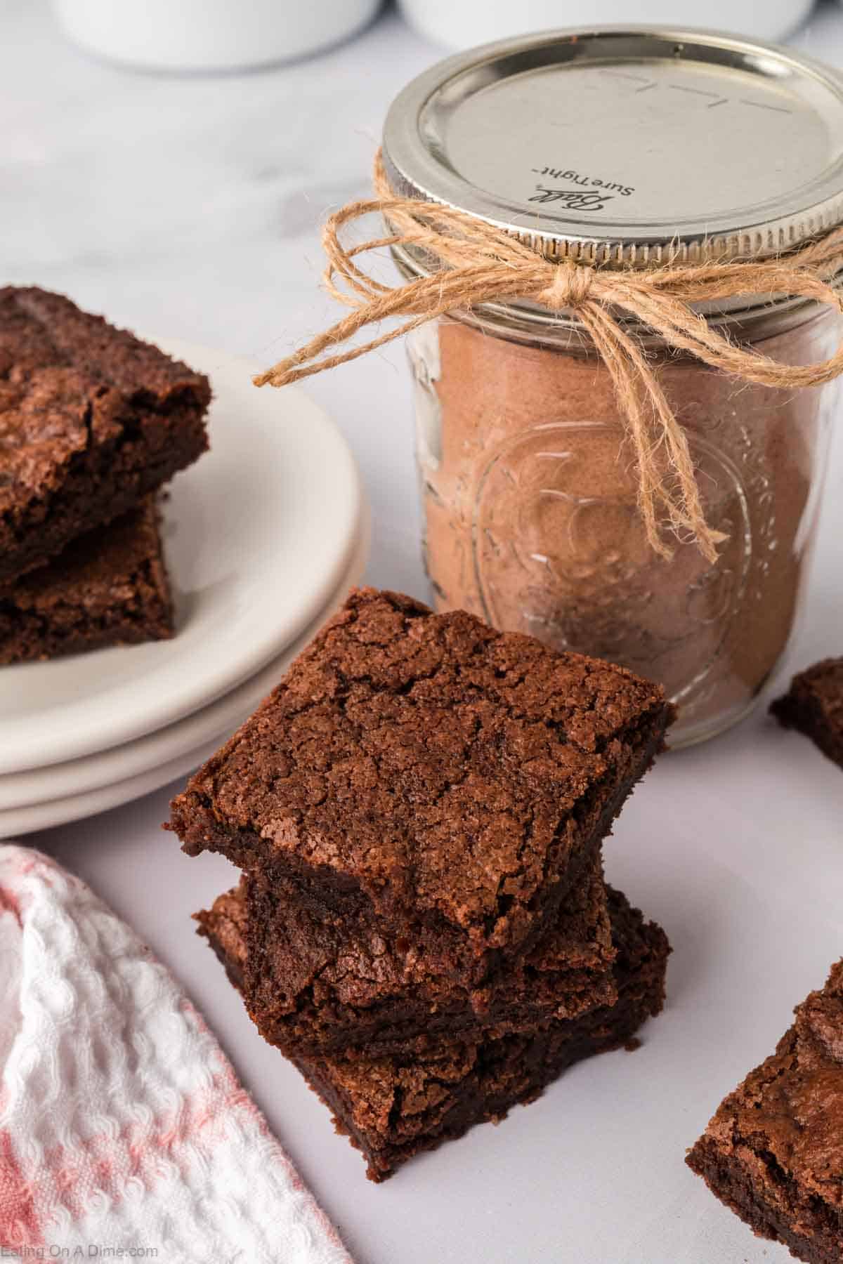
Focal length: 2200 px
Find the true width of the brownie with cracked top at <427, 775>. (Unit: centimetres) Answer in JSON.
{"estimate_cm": 7}
